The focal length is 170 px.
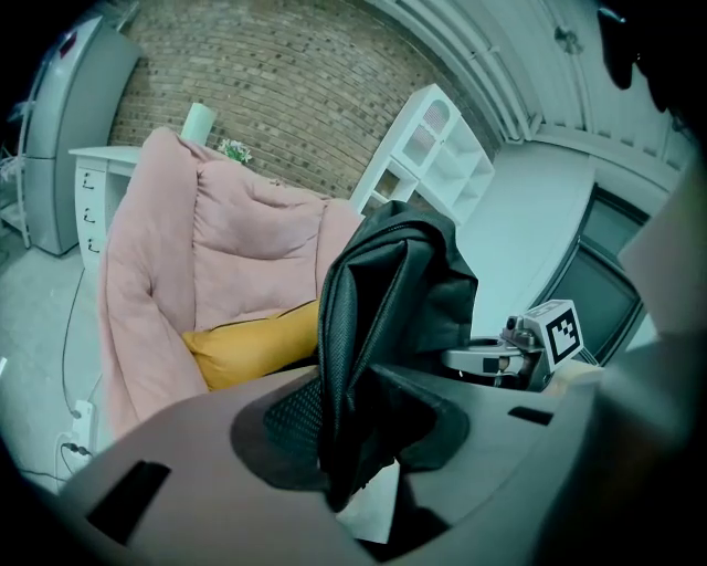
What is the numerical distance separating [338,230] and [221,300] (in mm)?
395

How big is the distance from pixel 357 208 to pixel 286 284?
80.2 centimetres

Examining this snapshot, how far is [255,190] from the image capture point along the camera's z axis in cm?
32.6

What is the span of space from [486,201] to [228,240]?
6.554 feet

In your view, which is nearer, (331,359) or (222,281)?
(331,359)

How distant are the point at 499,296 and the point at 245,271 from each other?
1.652 metres

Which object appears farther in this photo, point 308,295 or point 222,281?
point 308,295

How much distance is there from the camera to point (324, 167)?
1060mm

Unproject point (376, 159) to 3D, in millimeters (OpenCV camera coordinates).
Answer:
(165, -868, 1004)

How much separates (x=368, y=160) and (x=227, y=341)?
1.399 metres

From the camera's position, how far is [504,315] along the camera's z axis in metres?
1.059

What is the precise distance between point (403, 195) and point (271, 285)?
1125mm

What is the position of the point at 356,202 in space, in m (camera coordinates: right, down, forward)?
(0.025, -0.558, 1.082)

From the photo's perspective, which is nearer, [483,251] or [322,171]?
[322,171]

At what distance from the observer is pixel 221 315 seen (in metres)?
0.309

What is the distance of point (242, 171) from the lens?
0.296 m

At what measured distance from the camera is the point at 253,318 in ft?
1.237

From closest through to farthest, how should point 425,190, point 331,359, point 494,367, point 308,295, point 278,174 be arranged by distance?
point 331,359 < point 494,367 < point 308,295 < point 278,174 < point 425,190

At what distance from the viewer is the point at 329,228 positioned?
534 millimetres

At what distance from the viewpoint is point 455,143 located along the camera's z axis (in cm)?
104.3

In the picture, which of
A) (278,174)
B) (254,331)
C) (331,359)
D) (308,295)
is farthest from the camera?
(278,174)

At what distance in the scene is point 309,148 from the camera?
0.956m

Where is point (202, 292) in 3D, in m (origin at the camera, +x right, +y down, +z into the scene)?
(-0.308, 0.018, 0.275)
